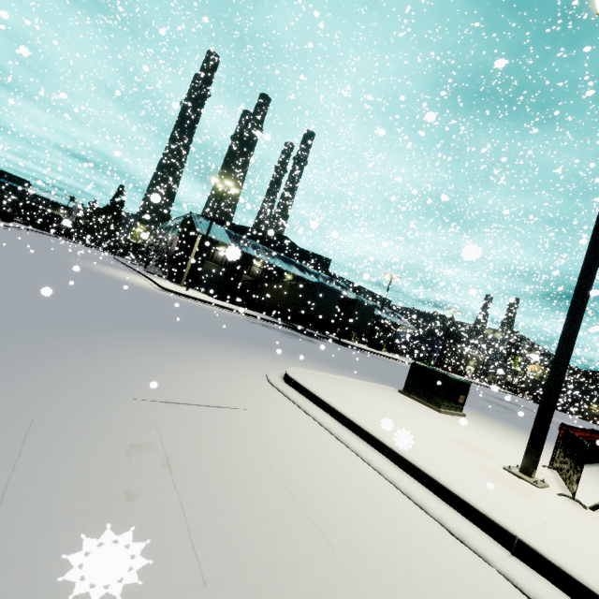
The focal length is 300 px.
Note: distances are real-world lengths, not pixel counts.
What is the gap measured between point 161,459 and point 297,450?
170cm

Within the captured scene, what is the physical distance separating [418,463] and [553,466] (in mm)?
4477

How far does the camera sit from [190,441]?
314 cm

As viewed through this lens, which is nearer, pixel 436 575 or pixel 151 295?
pixel 436 575

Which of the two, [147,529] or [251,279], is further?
[251,279]

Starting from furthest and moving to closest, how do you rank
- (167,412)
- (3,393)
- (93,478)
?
(167,412) > (3,393) > (93,478)

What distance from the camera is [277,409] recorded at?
503 cm

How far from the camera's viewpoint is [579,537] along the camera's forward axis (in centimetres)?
343

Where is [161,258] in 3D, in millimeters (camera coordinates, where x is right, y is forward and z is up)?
(-18625, 40406, 5493)

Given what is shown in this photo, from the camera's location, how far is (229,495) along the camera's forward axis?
2.53 metres

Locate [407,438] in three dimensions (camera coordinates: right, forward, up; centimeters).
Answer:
(88, 243, -113)

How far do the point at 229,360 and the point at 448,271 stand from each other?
5.14m

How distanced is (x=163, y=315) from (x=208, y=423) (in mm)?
7766

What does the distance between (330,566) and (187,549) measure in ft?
3.38

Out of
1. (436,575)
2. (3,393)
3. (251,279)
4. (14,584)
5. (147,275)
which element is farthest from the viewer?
(251,279)

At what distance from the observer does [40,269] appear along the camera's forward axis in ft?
37.8

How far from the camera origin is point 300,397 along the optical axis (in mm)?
5965

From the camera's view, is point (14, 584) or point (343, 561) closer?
point (14, 584)

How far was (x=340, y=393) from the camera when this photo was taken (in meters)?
6.64

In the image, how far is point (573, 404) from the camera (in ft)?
201

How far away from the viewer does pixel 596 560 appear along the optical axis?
3039mm

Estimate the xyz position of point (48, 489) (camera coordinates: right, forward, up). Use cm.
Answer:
(-167, 199, -126)

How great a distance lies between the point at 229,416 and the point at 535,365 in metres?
84.9
